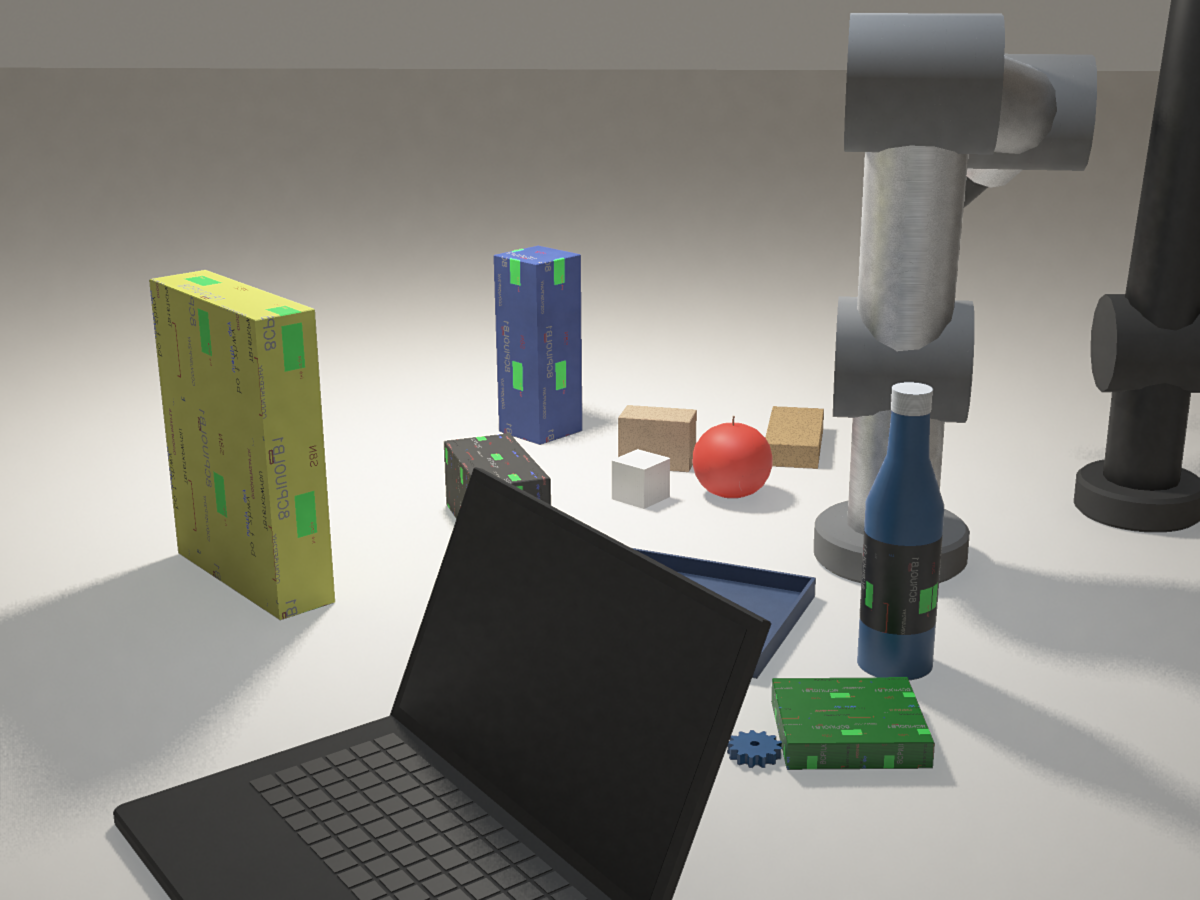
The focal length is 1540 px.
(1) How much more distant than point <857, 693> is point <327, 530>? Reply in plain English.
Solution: Subtracting the depth of point <857, 693> from that of point <327, 530> gives 0.6 feet.
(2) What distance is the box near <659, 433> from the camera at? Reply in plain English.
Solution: The depth at the box near <659, 433> is 5.4 feet.
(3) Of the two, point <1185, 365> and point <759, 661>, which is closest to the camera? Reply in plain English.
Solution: In this photo, of point <1185, 365> and point <759, 661>, the one closer to the camera is point <759, 661>.
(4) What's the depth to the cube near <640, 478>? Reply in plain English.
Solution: The distance from the camera to the cube near <640, 478> comes out to 5.1 feet.
